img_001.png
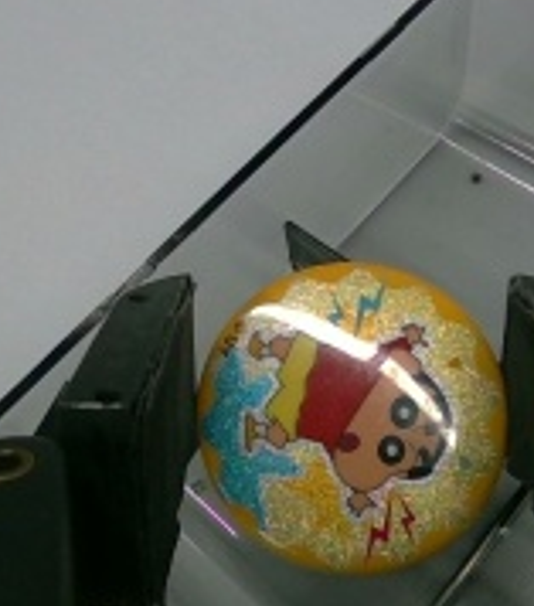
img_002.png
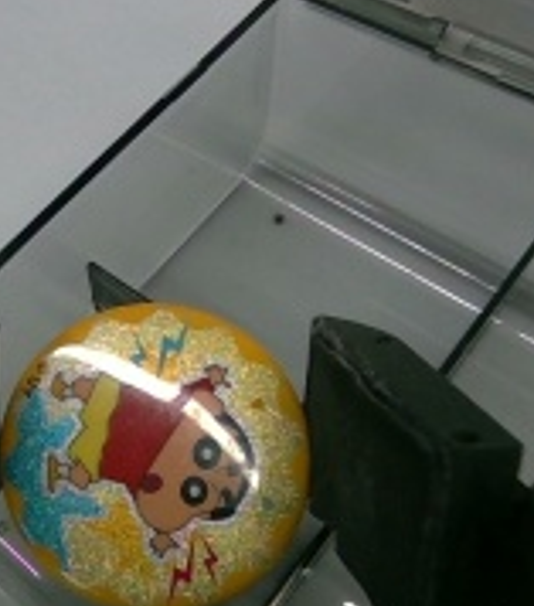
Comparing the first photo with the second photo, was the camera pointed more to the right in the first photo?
no

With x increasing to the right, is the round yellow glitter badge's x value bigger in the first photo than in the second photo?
yes

